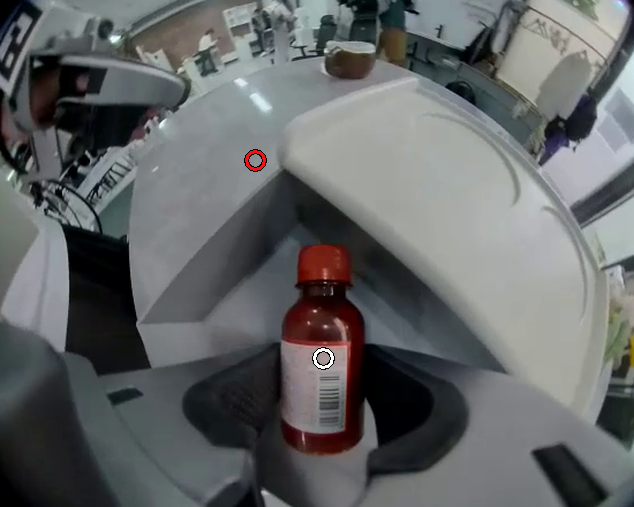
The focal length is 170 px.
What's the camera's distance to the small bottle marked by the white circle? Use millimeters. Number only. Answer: 66
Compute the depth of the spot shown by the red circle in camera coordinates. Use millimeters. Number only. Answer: 184
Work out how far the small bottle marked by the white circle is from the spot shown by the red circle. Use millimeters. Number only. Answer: 206
